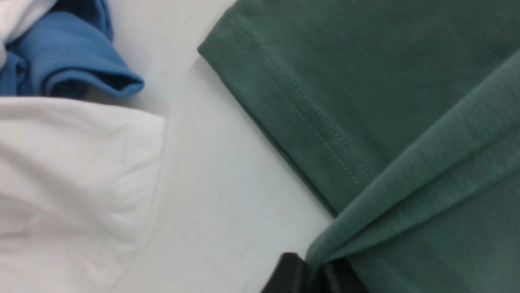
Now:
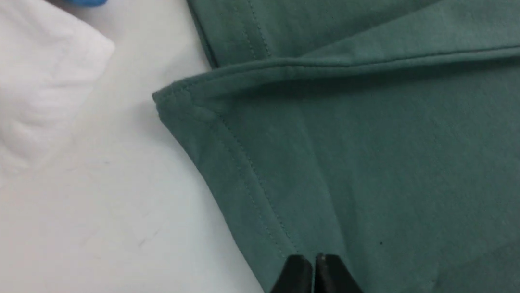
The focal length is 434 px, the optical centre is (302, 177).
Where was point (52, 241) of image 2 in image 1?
out of view
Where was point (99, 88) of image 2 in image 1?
[167, 160]
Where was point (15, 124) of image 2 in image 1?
[110, 214]
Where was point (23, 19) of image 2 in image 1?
[83, 124]
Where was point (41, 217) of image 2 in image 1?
[158, 289]
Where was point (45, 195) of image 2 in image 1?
[155, 268]
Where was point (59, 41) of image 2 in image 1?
[118, 131]
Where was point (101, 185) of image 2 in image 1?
[195, 244]
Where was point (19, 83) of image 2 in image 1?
[100, 179]
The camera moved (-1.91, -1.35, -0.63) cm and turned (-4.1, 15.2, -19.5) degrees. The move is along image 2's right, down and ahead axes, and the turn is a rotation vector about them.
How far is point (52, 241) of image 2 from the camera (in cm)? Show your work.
Match in image 1: out of view, so can't triangulate
Depth by eye ≈ 19.7 cm
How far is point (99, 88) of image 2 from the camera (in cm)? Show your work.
Match in image 1: (167, 160)
Lens distortion: small
Without the rotation = (167, 160) rotated by (4.1, -15.2, 19.5) degrees = (48, 53)
Disparity in x = 48 − 99 = -51 px
Pixels from centre = 48 − 302 = -254 px
Depth = (focal length × move right − pixels from centre × move ahead) ÷ disparity = (434 × (-1.91) − (-254) × (-0.63)) ÷ (-51) = (-828.94 − 160.02) ÷ (-51) = -988.96 ÷ (-51) = 19.4 cm
